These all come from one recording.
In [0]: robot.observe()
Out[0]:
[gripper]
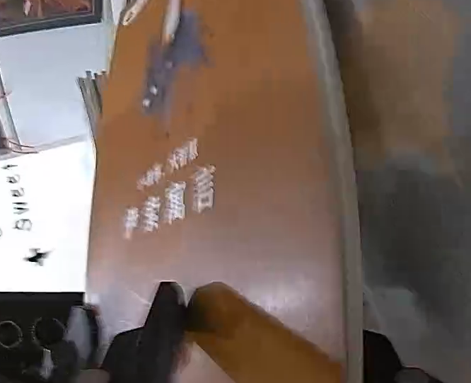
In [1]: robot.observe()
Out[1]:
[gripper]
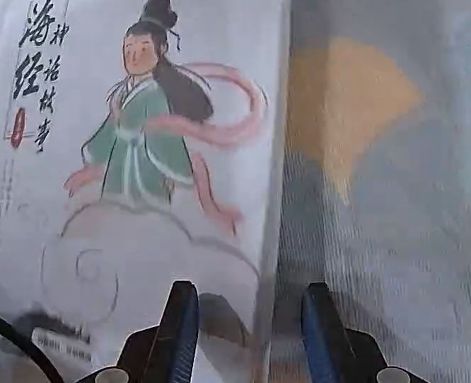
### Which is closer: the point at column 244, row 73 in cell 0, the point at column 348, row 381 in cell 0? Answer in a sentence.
Checking the point at column 244, row 73 in cell 0 against the point at column 348, row 381 in cell 0, the one with less depth is the point at column 348, row 381 in cell 0.

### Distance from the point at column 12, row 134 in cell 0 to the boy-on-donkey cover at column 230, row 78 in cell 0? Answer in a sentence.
Measured in 3D, the distance from the boy-on-donkey cover at column 230, row 78 in cell 0 to the point at column 12, row 134 in cell 0 is 71.7 cm.

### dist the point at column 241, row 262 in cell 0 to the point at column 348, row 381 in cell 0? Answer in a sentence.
The Euclidean distance from the point at column 241, row 262 in cell 0 to the point at column 348, row 381 in cell 0 measures 4.5 cm.

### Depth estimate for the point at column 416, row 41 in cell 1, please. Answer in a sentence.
The camera is separated from the point at column 416, row 41 in cell 1 by 12.4 cm.

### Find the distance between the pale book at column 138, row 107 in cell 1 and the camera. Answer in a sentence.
The camera sees the pale book at column 138, row 107 in cell 1 at a depth of 15.4 cm.

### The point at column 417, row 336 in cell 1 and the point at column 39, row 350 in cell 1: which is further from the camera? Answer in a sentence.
Of the point at column 417, row 336 in cell 1 and the point at column 39, row 350 in cell 1, the one farther from the camera is the point at column 39, row 350 in cell 1.

